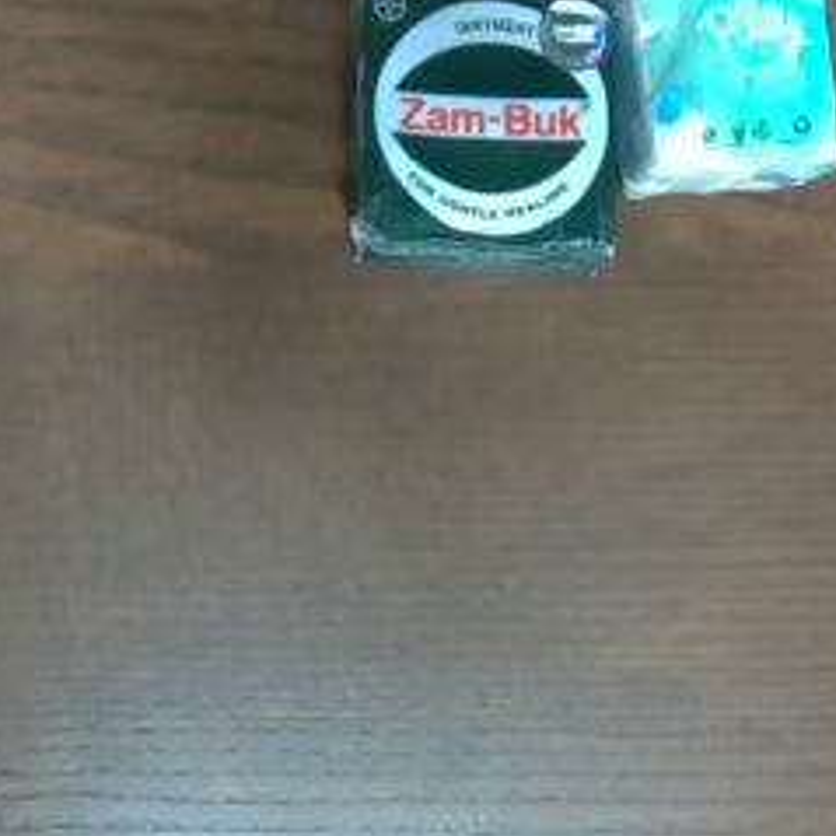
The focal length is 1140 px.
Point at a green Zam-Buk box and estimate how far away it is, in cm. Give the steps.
Pixel: (487, 138)
Endpoints: (360, 125), (611, 129)
Span in the image = √((611 - 360)² + (129 - 125)²) = 251 px
Physical span ≈ 6.0 cm
Depth = focal length · physical span / span in the image = 1140 · 6.0 / 251 = 27.3 cm
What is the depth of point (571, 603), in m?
0.300
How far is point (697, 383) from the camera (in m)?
0.303
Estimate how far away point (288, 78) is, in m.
0.287
